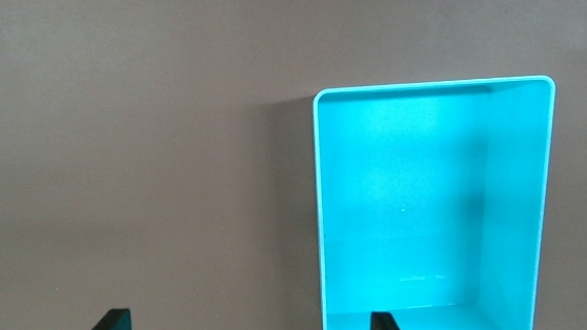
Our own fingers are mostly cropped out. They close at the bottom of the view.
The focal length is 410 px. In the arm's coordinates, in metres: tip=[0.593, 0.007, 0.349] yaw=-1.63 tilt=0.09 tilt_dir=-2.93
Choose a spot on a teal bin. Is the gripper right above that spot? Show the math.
Teal bin: at (431, 170)
Where the gripper would land: (262, 164)
Error right in the picture ≈ 0.215 m
Error up in the picture ≈ -0.012 m
Picture right, in the arm's axes = (cos(yaw), sin(yaw)) = (cos(-1.63), sin(-1.63)) = (-0.059, -0.998)
Picture up, in the arm's axes = (-sin(yaw), cos(yaw)) = (0.998, -0.059)
Move = error right · picture right + error up · picture up = 0.215 · (-0.059, -0.998) + (-0.012) · (0.998, -0.059) = (-0.025, -0.214) m
New position = tip + move = (0.593, 0.007) + (-0.025, -0.214) = (0.568, -0.207) m
Length of the move = √((-0.025)² + (-0.214)²) = 0.215 m
Lined up (within 0.02 m)? 0.215 ≥ 0.02, so no
